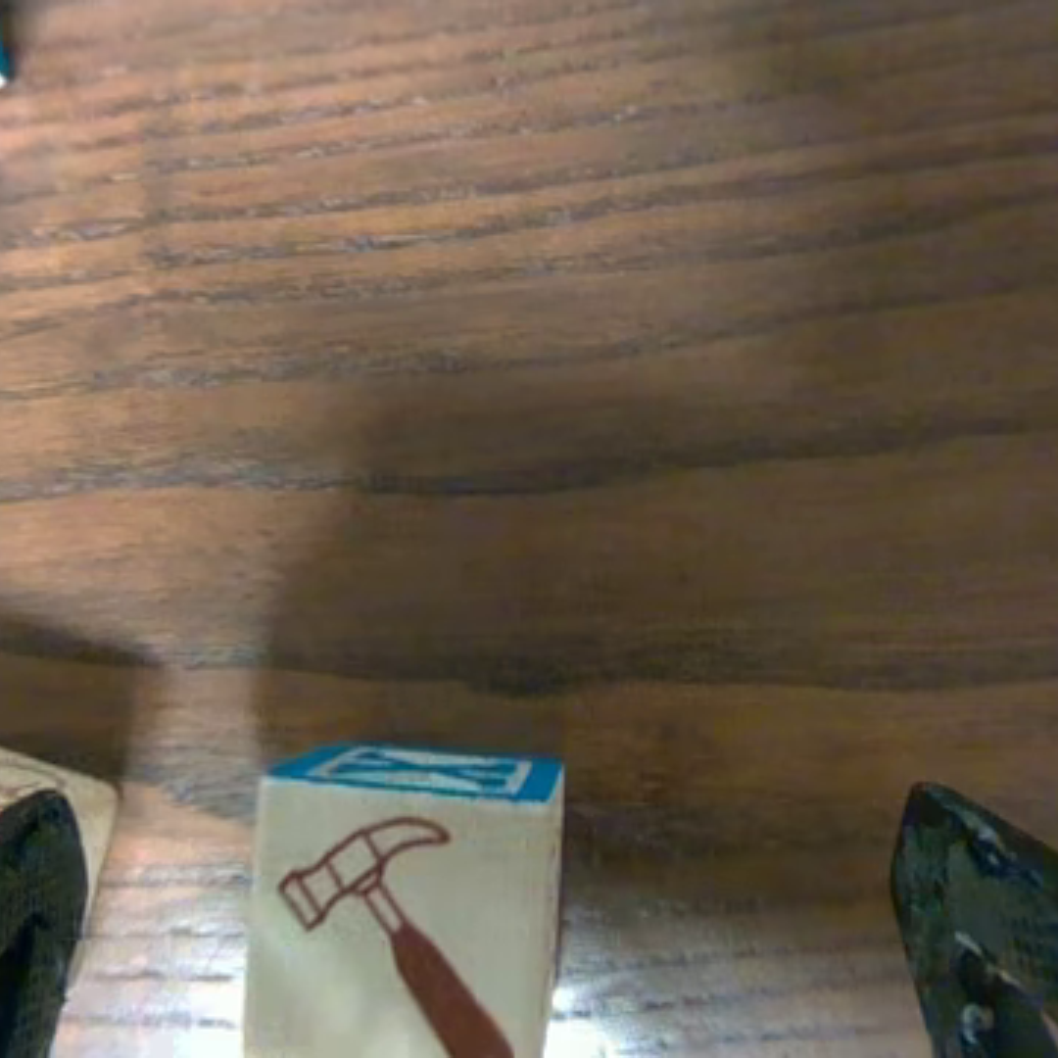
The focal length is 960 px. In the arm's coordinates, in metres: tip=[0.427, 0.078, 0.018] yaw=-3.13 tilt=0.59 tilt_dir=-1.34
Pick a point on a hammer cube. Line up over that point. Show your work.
Hammer cube: pixel (409, 836)
Spot straight below the gripper: (468, 874)
Gap right in the picture ≈ -0.005 m
Gap up in the picture ≈ 0.004 m
Picture right, in the arm's axes = (cos(yaw), sin(yaw)) = (cos(-3.13), sin(-3.13)) = (-1.000, -0.012)
Picture up, in the arm's axes = (-sin(yaw), cos(yaw)) = (0.012, -1.000)
Move = gap right × picture right + gap up × picture up = -0.005 × (-1.000, -0.012) + 0.004 × (0.012, -1.000) = (0.005, -0.004) m
New position = tip + move = (0.427, 0.078) + (0.005, -0.004) = (0.432, 0.074) m
Length of the move = √(0.005² + (-0.004)²) = 0.006 m
Lined up to begin with (within 0.02 m)? 0.006 < 0.02, so yes
